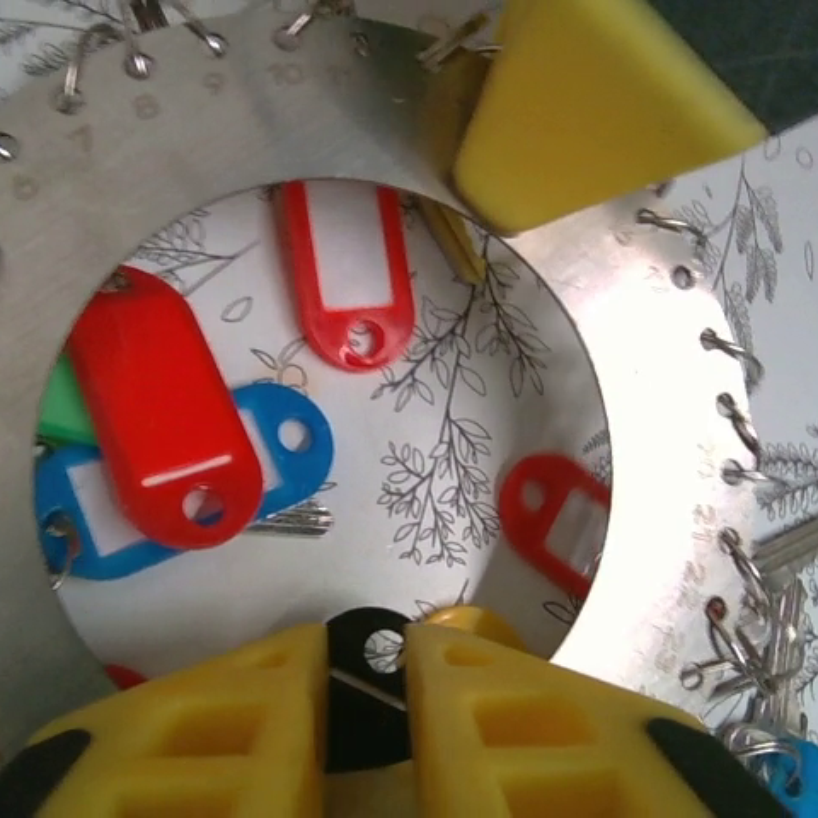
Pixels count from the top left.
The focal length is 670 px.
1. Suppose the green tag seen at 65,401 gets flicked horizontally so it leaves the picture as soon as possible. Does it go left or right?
Left.
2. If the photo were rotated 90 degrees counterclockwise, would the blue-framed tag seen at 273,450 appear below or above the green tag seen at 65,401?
Above.
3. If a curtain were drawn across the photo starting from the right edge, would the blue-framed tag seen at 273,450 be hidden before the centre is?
No.
